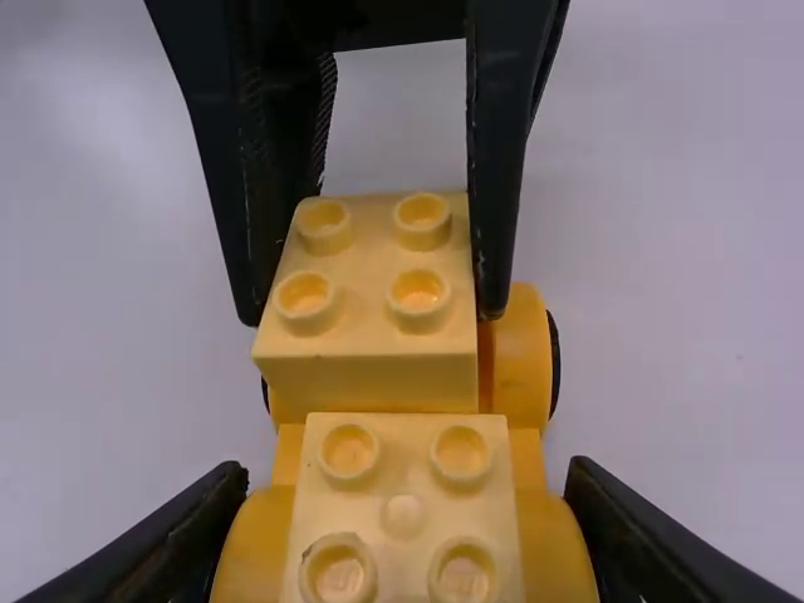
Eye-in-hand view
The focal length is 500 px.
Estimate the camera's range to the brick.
7.2 centimetres
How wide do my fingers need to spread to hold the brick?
3.2 centimetres
